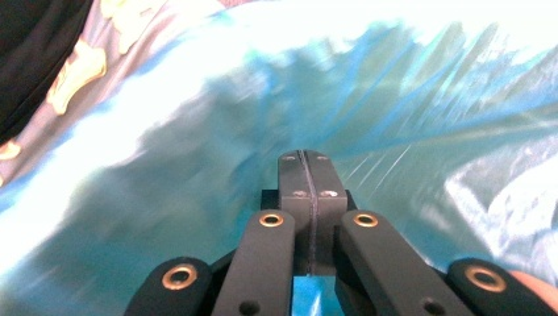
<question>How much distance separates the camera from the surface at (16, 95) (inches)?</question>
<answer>10.7</answer>
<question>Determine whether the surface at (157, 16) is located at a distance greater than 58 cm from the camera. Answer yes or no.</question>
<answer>no</answer>
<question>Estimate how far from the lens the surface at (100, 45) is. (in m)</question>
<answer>0.311</answer>
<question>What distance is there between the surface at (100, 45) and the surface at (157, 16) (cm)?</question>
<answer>7.0</answer>
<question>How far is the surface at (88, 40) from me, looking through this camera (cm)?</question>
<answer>30.7</answer>
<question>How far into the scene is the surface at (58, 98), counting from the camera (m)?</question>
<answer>0.289</answer>
